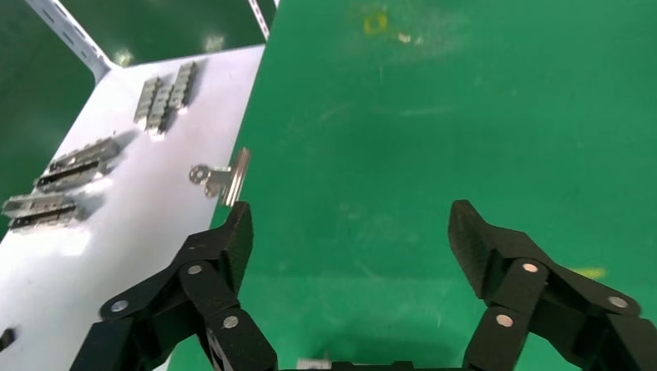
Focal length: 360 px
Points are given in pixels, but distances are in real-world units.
[INFO] Euclidean distance pixel <320, 333> to pixel <195, 42>: 0.682 metres.
[INFO] pixel <164, 307> distance from viewpoint: 0.101 metres.
[INFO] pixel <245, 281>-to-pixel <195, 42> depth gap: 0.427 metres.
[INFO] pixel <105, 347> depth: 0.083 metres.
[INFO] measured distance pixel <338, 124> to pixel <619, 323>: 0.341 metres.
[INFO] direct distance pixel <164, 307>–pixel <245, 281>: 0.234 metres.
[INFO] pixel <320, 333> depth estimate: 0.287 metres.
